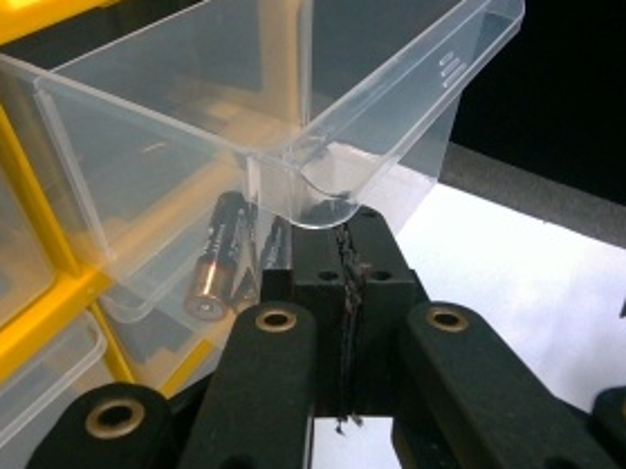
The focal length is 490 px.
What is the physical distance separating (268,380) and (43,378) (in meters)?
0.136

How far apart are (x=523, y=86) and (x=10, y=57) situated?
1246 mm

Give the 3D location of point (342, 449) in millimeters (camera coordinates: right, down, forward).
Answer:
(20, 149, 339)

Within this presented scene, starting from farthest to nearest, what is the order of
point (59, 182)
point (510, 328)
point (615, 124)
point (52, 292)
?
point (615, 124) → point (510, 328) → point (52, 292) → point (59, 182)

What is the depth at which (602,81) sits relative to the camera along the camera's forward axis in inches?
42.46

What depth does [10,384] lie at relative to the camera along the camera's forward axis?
15.2 centimetres

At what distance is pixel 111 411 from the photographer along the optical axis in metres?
0.058

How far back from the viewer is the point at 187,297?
133mm

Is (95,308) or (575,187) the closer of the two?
(95,308)

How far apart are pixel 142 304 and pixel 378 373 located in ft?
0.405

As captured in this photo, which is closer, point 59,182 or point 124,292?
point 59,182

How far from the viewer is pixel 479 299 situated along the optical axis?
435 millimetres

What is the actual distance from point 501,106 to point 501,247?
2.893 feet

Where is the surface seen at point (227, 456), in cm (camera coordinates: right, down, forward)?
(-0.9, 2.3, 5.0)

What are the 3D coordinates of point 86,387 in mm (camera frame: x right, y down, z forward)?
(-92, 62, 192)

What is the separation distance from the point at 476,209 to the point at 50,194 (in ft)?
1.475

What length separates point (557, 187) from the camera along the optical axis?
4.333ft

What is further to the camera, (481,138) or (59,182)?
(481,138)

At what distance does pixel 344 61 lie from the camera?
0.653 ft

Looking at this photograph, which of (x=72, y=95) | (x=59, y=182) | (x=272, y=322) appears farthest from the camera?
(x=59, y=182)

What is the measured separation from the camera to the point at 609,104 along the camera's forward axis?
1101 mm

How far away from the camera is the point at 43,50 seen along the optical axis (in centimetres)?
12.5

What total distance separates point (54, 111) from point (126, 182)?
0.075 feet
